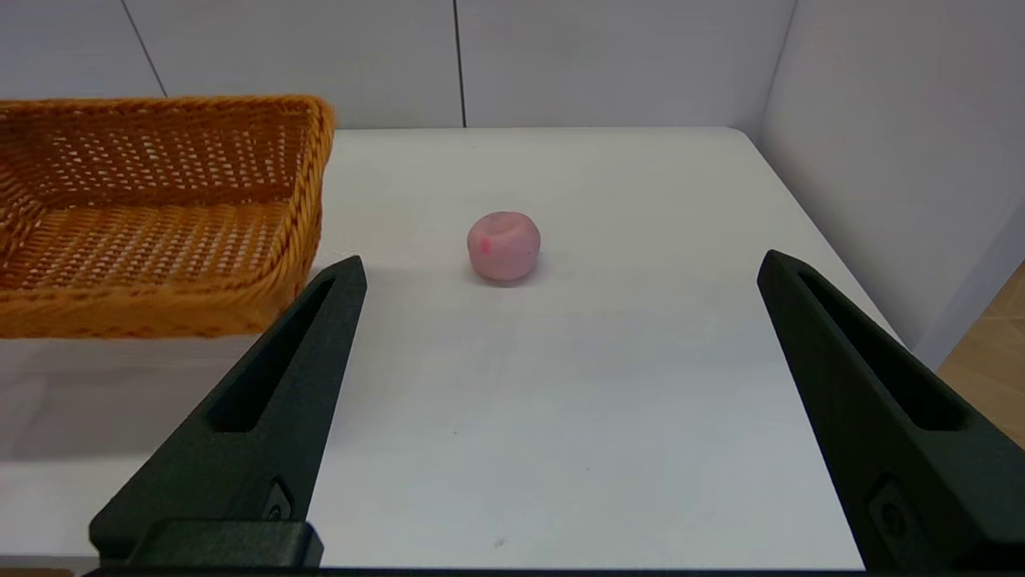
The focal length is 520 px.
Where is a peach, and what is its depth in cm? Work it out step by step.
Pixel: (503, 246)
Edge pixels: (504, 211), (504, 285)
Size in pixels = 285 − 211 = 74 px
True size ≈ 5.9 cm
Distance = focal length × true size / size in pixels = 520 × 5.9 / 74 = 41.5 cm
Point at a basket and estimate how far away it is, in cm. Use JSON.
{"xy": [152, 232], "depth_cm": 41.0}
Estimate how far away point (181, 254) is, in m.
0.39
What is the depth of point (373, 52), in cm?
63.4
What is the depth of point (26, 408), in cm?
34.5
